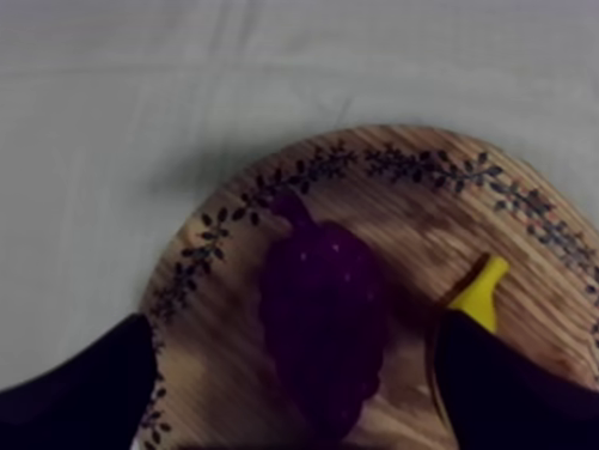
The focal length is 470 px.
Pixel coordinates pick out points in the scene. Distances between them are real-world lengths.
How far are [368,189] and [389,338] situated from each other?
3.23 inches

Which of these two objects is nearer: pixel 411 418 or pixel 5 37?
pixel 411 418

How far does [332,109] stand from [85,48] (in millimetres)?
192

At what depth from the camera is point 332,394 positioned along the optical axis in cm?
21.3

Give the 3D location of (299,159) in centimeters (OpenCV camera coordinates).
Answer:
(0.0, -3.6, 25.8)

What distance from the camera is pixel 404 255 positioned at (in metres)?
0.25

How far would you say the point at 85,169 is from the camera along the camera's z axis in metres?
0.29

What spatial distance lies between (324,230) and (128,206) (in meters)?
0.14

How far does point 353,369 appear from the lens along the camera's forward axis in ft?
0.69

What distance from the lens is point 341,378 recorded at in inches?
8.32

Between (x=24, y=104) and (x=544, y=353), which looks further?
(x=24, y=104)

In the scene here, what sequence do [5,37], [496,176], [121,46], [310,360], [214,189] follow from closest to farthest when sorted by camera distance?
[310,360]
[496,176]
[214,189]
[121,46]
[5,37]

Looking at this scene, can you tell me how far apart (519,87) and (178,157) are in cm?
21.4

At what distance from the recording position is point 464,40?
25.9cm

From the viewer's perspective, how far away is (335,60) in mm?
270

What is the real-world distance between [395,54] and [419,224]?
0.344ft

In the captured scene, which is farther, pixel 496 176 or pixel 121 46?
pixel 121 46

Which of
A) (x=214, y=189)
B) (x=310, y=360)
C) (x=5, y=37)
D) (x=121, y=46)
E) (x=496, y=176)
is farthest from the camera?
(x=5, y=37)

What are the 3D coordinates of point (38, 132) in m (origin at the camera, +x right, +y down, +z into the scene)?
(-0.193, -0.068, 0.300)

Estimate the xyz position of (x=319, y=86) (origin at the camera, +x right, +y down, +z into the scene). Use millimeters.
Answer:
(12, -83, 270)

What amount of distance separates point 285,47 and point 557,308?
22.5 cm

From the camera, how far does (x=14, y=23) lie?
12.52 inches

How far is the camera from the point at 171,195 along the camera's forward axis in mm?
278
